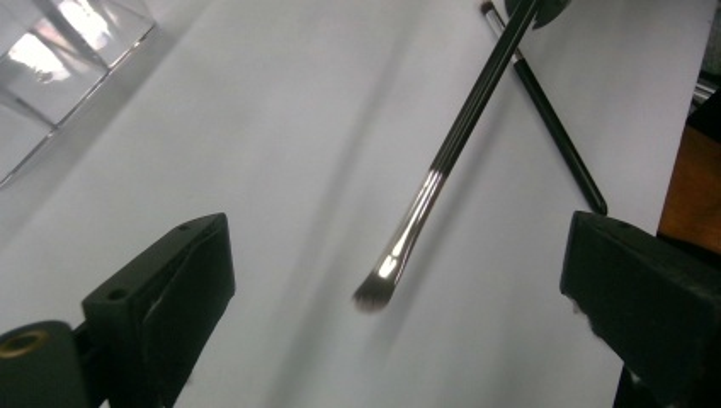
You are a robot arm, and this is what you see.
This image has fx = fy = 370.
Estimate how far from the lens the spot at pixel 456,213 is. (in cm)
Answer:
19.3 centimeters
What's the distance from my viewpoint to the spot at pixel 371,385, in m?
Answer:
0.163 meters
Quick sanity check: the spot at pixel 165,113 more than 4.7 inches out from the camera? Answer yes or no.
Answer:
yes
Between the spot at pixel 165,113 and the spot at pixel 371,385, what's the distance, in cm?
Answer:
17.5 centimeters
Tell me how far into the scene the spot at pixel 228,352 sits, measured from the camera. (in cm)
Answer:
16.3 centimeters
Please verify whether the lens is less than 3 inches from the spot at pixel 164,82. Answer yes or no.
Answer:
no
